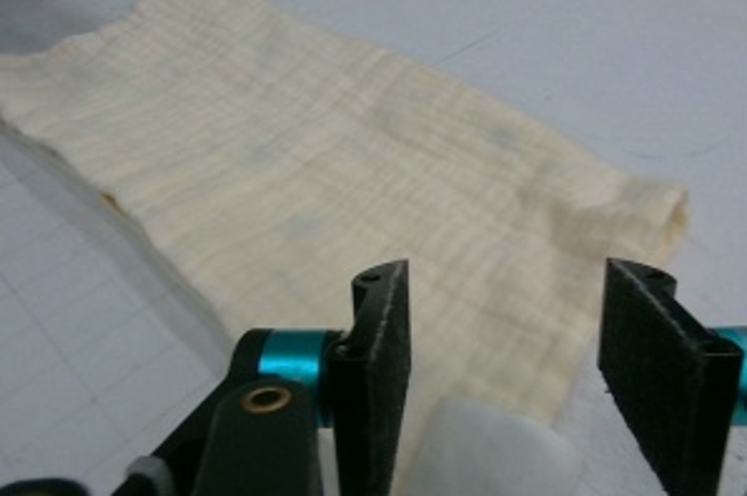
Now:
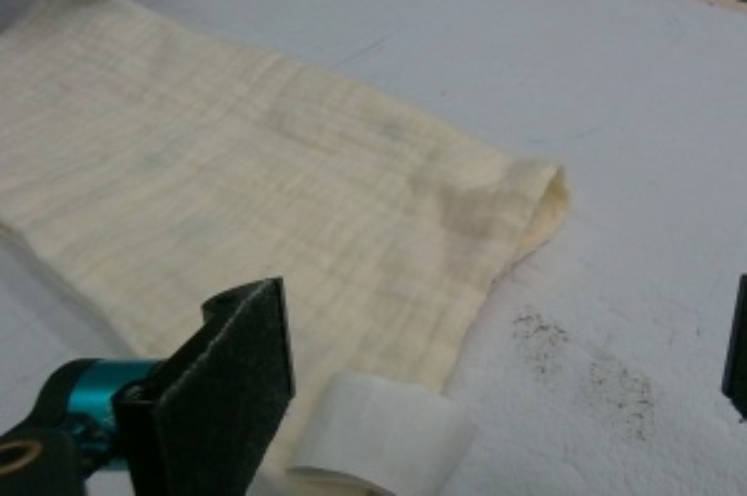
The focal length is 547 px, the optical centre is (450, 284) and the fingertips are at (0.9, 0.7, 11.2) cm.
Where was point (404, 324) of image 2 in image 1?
[514, 348]
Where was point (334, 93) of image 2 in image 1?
[442, 94]
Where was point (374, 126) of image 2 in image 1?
[483, 132]
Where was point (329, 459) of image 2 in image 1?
[439, 491]
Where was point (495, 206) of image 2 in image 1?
[612, 229]
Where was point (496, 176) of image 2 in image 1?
[610, 195]
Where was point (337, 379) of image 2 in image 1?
[446, 402]
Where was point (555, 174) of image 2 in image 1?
[679, 199]
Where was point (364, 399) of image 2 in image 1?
[477, 427]
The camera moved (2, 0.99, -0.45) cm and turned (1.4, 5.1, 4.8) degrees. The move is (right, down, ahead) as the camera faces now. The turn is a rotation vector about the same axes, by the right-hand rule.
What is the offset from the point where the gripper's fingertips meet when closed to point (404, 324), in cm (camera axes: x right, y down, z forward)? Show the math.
Same point in image 1: (514, 348)
Lens distortion: small
With the camera's turn undone = (514, 348) rotated by (-1.4, -5.1, -4.8) degrees = (471, 358)
Parallax in x = 471 - 404 = 67 px
Pixels from centre = 471 - 450 = 21 px
Depth = (focal length * move right - pixels from centre * move ahead) / parallax = (547 * 2 - 21 * (-0.45)) / 67 = (1094 - (-9.45)) / 67 = 1103.45 / 67 = 16.5 cm
Right of the camera = (x - centre x) * depth / focal length = (404 - 450) * 16.5 / 547 = -1.4 cm
Down from the camera = (y - centre y) * depth / focal length = (324 - 284) * 16.5 / 547 = 1.2 cm
From the fingertips = (right, down, depth) - fingertips = (-1.4, 1.2, 16.5) - (0.9, 0.7, 11.2) = (-2.3, 0.5, 5.3) cm
Is that point where the fingertips would close? no
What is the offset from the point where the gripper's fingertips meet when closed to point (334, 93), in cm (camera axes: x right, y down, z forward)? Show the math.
Same point in image 1: (442, 94)
Lens distortion: small
With the camera's turn undone = (442, 94) rotated by (-1.4, -5.1, -4.8) degrees = (378, 111)
Parallax in x = 378 - 334 = 44 px
Pixels from centre = 378 - 450 = -72 px
Depth = (focal length * move right - pixels from centre * move ahead) / parallax = (547 * 2 - (-72) * (-0.45)) / 44 = (1094 - 32.4) / 44 = 1061.6 / 44 = 24.1 cm
Right of the camera = (x - centre x) * depth / focal length = (334 - 450) * 24.1 / 547 = -5.1 cm
Down from the camera = (y - centre y) * depth / focal length = (93 - 284) * 24.1 / 547 = -8.4 cm
From the fingertips = (right, down, depth) - fingertips = (-5.1, -8.4, 24.1) - (0.9, 0.7, 11.2) = (-6.0, -9.1, 12.9) cm
Is that point where the fingertips would close? no
